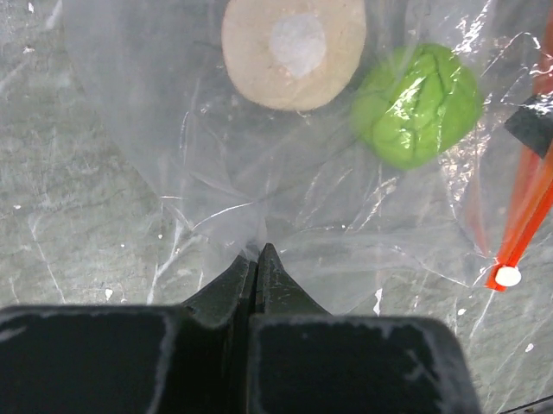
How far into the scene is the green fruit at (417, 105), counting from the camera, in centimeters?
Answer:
19.3cm
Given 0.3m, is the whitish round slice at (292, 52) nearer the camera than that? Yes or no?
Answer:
yes
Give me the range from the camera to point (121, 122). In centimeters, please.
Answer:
19.2cm
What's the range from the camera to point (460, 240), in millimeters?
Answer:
269mm
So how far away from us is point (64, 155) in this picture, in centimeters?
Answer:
18.9cm
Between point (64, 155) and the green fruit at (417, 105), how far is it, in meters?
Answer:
0.203m
